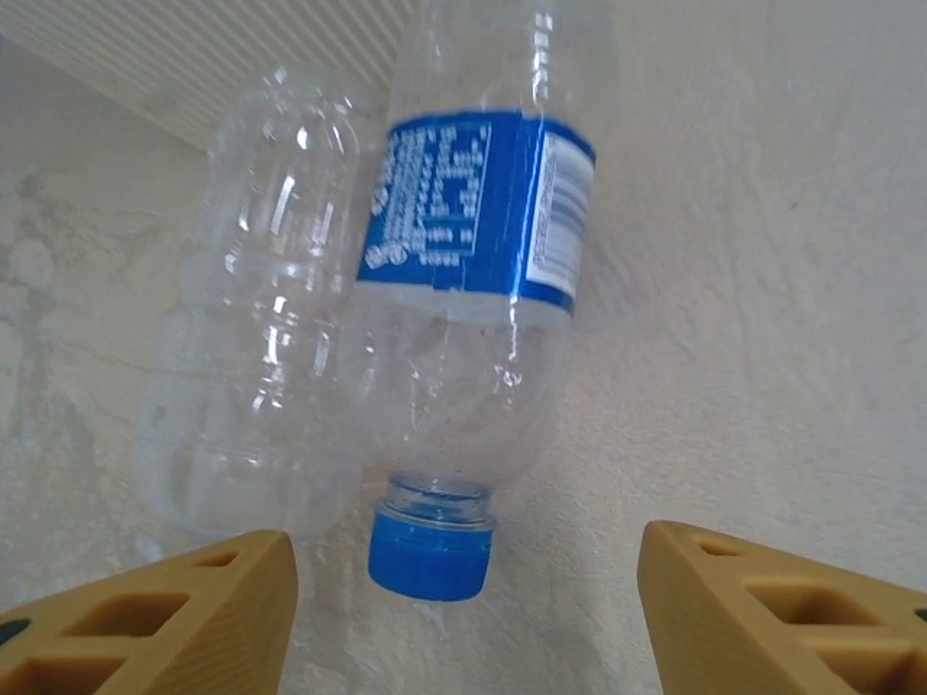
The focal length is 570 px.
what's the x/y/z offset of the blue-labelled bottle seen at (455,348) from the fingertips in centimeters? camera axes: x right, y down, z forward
(-0.1, -3.3, 3.4)
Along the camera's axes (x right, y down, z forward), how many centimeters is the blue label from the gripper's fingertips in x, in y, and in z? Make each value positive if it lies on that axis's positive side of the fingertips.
(0.4, -6.6, 2.9)
